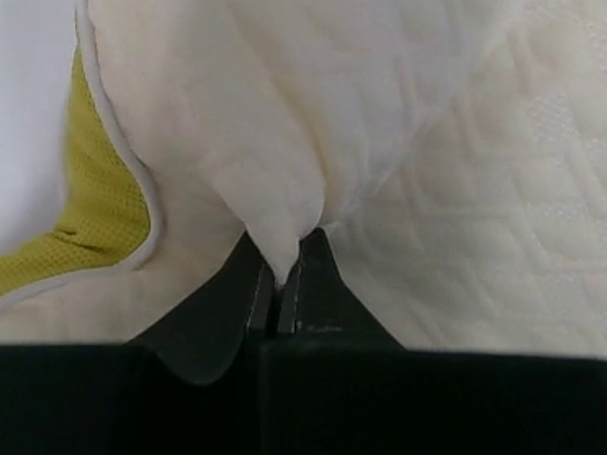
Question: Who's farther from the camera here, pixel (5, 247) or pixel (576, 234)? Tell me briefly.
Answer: My answer is pixel (5, 247).

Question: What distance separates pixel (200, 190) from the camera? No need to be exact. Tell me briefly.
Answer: Depth: 6 in.

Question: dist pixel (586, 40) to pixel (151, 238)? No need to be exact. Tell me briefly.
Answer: Roughly 5 in.

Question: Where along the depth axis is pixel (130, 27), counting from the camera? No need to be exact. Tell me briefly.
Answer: About 6 in from the camera.

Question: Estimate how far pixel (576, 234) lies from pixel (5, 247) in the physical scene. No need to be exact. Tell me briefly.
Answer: That's roughly 6 in.

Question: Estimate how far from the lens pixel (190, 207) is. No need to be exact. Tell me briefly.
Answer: That's 6 in.

